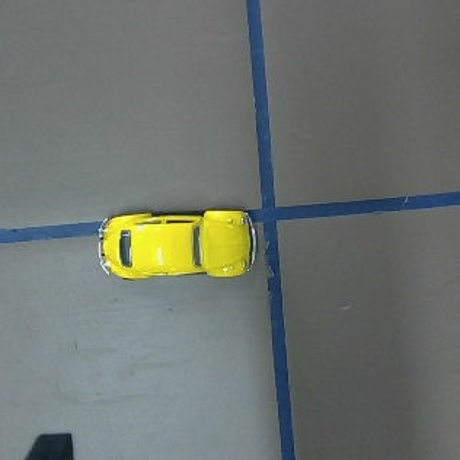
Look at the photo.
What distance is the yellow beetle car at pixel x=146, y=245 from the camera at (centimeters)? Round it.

About 46 cm.

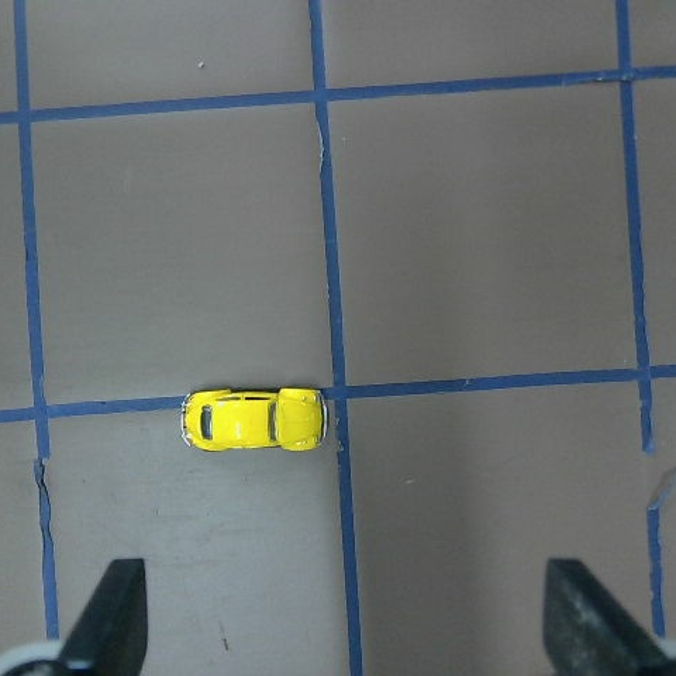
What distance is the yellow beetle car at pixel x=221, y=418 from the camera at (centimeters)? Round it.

About 48 cm.

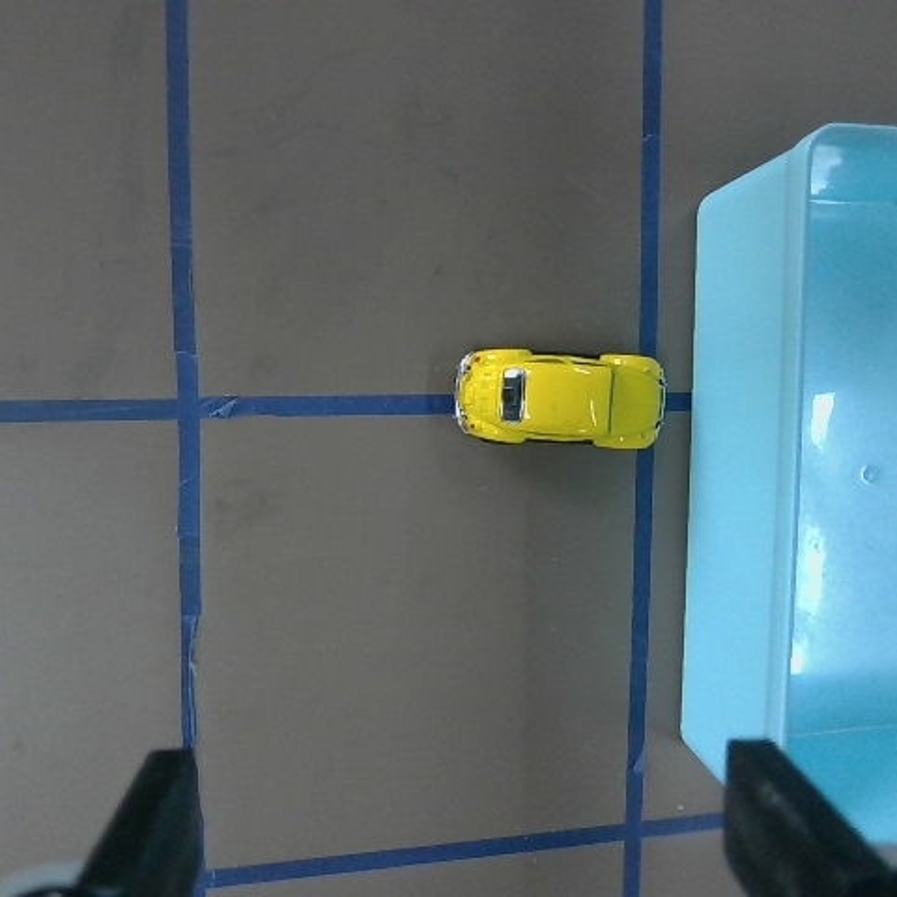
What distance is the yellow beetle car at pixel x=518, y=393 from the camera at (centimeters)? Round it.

About 41 cm.

